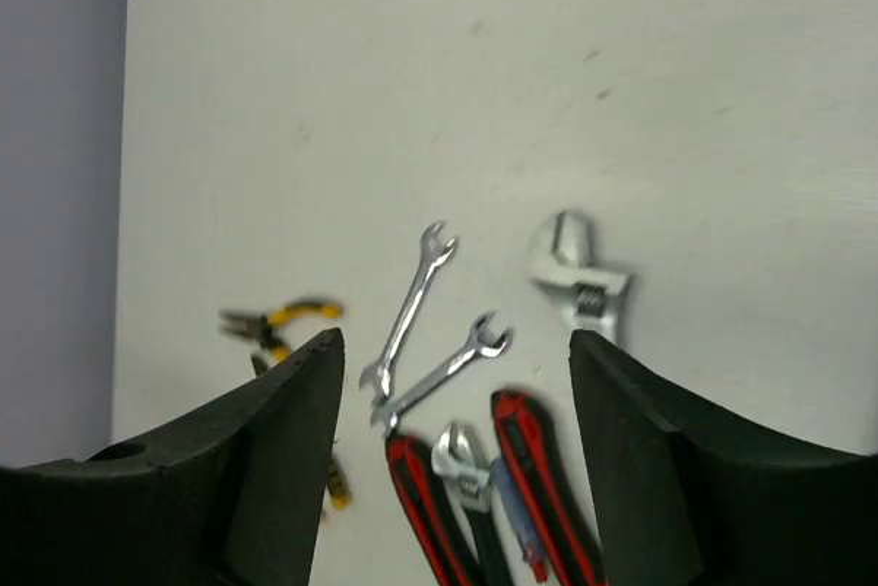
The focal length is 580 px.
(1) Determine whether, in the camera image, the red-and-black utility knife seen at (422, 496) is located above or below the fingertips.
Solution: Below
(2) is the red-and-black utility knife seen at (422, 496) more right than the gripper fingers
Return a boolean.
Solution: False
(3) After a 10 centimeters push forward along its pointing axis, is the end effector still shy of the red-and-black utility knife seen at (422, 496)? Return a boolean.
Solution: False
